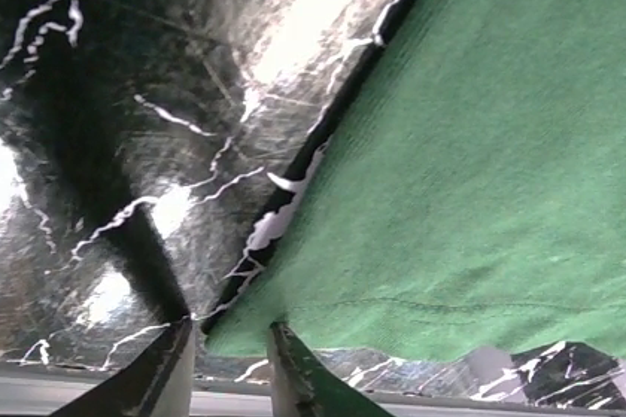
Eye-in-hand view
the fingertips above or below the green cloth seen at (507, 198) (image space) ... below
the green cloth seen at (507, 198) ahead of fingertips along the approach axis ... 1.4 centimeters
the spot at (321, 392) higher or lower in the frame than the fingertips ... lower
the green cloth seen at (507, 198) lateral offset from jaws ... right: 6.4 centimeters
